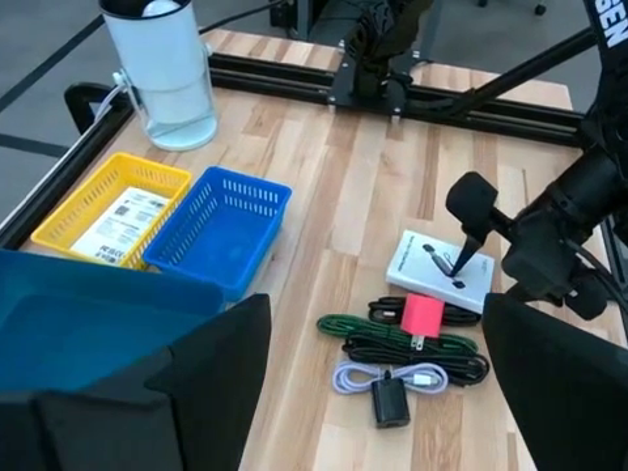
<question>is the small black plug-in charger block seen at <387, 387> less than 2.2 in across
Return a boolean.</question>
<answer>True</answer>
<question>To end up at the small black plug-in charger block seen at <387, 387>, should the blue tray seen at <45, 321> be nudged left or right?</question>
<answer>Right.</answer>
